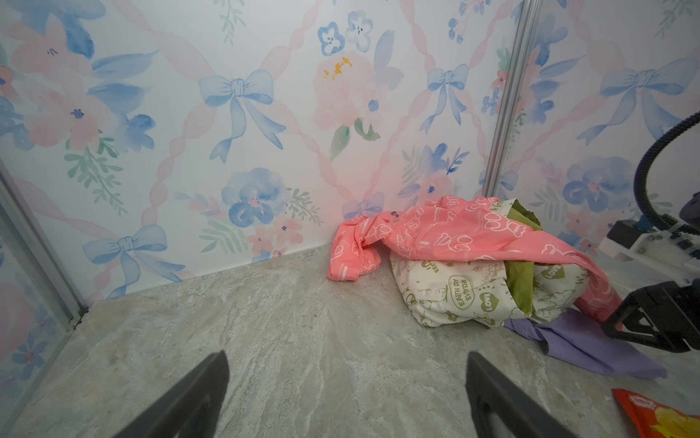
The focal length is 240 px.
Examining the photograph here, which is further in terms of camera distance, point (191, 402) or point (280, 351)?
point (280, 351)

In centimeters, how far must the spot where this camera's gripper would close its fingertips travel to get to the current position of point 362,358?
32.7

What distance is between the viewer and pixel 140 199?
0.50 m

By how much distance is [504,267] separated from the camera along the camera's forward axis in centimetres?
40.5

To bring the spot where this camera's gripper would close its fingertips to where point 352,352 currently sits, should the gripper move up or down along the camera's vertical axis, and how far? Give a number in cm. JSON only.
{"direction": "down", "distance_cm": 14.1}

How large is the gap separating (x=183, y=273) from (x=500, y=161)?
100.8 cm

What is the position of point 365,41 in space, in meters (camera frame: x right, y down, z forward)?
(0.050, -0.399, 0.571)

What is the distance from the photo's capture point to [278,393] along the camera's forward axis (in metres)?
0.34

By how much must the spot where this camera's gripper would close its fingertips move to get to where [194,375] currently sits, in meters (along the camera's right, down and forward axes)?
(-0.047, -0.006, -0.016)

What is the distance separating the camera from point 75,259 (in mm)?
493

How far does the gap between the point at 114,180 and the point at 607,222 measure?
3.729ft

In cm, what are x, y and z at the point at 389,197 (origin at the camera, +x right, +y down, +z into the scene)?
(13.7, -7.8, 75.5)

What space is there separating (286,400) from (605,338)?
0.47m

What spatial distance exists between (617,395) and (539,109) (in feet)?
2.29

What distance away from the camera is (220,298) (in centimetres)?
51.0

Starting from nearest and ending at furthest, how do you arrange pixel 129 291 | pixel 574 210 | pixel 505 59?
pixel 129 291
pixel 574 210
pixel 505 59

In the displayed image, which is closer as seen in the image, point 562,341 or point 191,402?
point 191,402

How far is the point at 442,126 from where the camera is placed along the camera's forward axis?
2.425 ft

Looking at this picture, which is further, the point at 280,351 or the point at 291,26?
the point at 291,26

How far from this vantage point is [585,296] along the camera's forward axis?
0.38 m

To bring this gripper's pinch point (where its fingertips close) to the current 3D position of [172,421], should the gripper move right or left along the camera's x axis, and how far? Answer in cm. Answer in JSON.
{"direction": "left", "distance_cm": 4.5}

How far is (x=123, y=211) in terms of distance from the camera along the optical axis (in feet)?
1.63

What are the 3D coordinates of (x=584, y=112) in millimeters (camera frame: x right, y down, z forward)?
(622, -271, 635)

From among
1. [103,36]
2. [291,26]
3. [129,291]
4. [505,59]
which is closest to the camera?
[103,36]

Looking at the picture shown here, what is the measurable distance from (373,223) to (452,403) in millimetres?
346

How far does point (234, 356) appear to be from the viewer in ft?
1.29

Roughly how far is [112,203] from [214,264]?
8.91 inches
